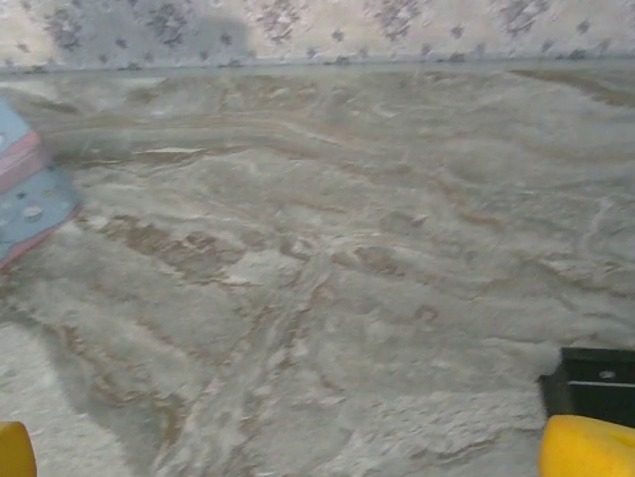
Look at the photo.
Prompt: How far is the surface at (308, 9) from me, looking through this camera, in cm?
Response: 50.5 cm

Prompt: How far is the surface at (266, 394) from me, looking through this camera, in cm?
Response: 31.8 cm

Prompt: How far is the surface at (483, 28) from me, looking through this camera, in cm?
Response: 51.2 cm

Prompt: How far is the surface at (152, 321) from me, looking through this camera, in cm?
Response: 35.3 cm

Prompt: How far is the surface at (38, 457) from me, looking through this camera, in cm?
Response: 29.9 cm

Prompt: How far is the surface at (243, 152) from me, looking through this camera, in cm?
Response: 45.1 cm

